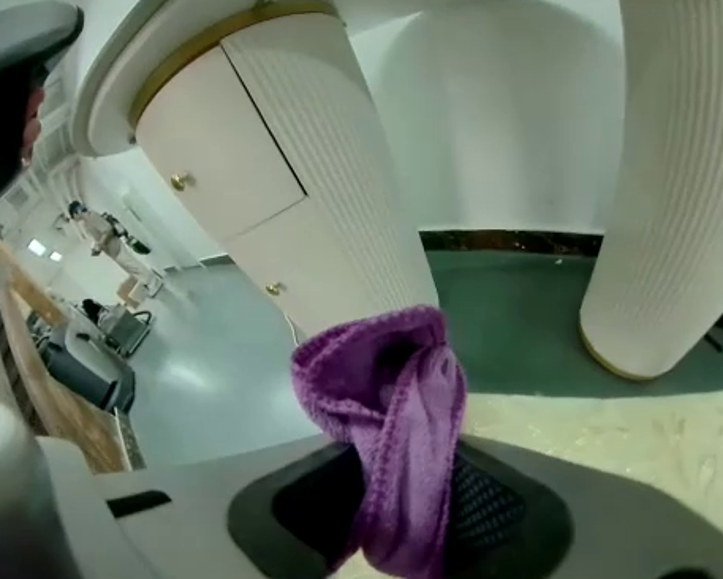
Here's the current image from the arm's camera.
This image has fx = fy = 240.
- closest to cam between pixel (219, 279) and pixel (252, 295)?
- Should be pixel (252, 295).
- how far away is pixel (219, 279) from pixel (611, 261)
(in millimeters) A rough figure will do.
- I'd say 2227 millimeters.
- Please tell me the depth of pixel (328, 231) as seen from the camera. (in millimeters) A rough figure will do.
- 365 millimeters, roughly.
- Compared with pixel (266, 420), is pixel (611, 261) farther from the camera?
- no
